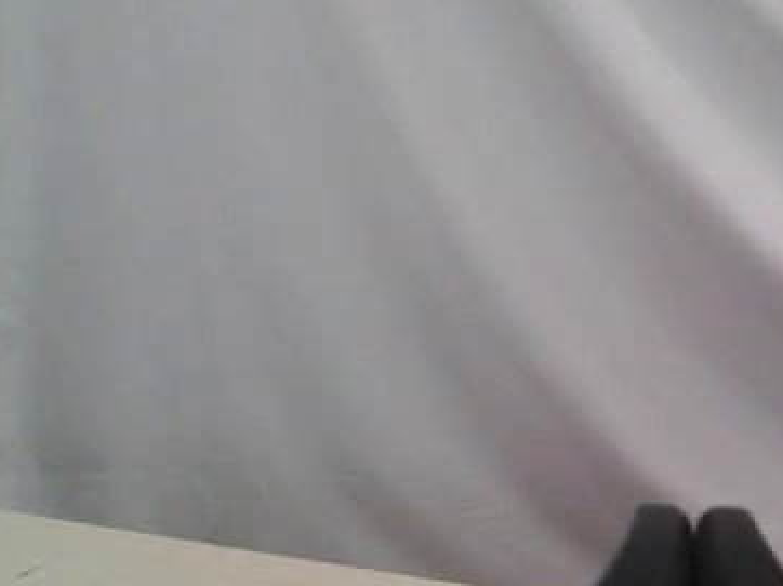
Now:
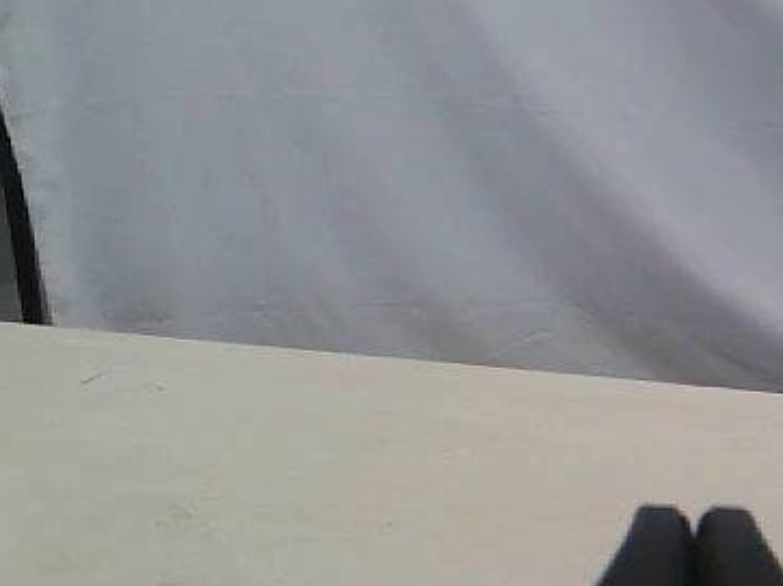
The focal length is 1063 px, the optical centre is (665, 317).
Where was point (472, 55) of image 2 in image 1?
[438, 245]
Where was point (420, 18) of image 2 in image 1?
[392, 208]
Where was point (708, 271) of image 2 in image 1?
[647, 464]
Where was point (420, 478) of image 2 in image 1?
out of view
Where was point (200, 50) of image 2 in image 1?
[174, 221]
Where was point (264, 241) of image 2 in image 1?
[212, 405]
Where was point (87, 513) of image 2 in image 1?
out of view
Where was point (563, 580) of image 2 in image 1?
out of view
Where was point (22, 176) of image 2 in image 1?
out of view
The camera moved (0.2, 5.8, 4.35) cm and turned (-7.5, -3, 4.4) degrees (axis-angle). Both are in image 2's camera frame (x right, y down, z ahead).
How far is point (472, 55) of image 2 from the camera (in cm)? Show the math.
Same point in image 1: (438, 245)
Lens distortion: small
Without the rotation = (438, 245) rotated by (7.5, 3, -4.4) degrees = (482, 120)
Shift in y = 120 − 55 = 65 px
Pixels from centre = 120 − 317 = -197 px
Depth = (focal length × move down − pixels from centre × move ahead) ÷ shift = (1063 × 5.8 − (-197) × 4.35) ÷ 65 = (6165.4 − (-856.95)) ÷ 65 = 7022.35 ÷ 65 = 108.0 cm
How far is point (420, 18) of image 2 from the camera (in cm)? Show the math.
Same point in image 1: (392, 208)
Lens distortion: small
Without the rotation = (392, 208) rotated by (7.5, 3, -4.4) degrees = (433, 87)
Shift in y = 87 − 18 = 69 px
Pixels from centre = 87 − 317 = -230 px
Depth = (focal length × move down − pixels from centre × move ahead) ÷ shift = (1063 × 5.8 − (-230) × 4.35) ÷ 69 = (6165.4 − (-1000.5)) ÷ 69 = 7165.9 ÷ 69 = 103.9 cm
